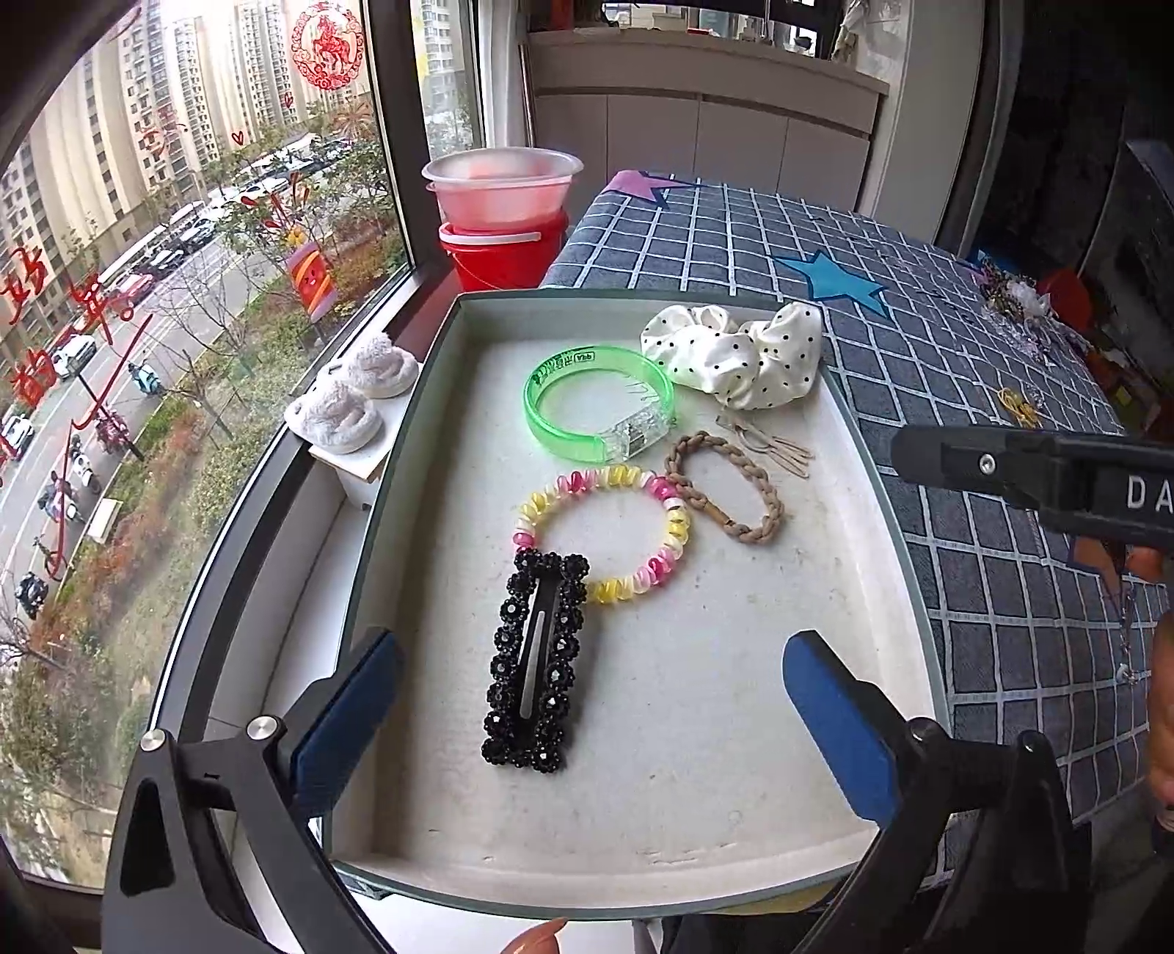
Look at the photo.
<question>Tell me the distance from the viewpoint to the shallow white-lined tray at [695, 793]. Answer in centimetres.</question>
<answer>That's 13.2 centimetres.</answer>
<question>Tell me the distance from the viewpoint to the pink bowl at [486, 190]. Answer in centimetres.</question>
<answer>That's 80.0 centimetres.</answer>
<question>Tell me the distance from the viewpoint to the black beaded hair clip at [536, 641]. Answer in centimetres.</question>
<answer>That's 15.1 centimetres.</answer>
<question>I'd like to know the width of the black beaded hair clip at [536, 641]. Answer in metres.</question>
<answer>Just about 0.026 metres.</answer>
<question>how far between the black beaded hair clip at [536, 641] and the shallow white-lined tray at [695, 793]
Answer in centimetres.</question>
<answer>I'd say 8.0 centimetres.</answer>
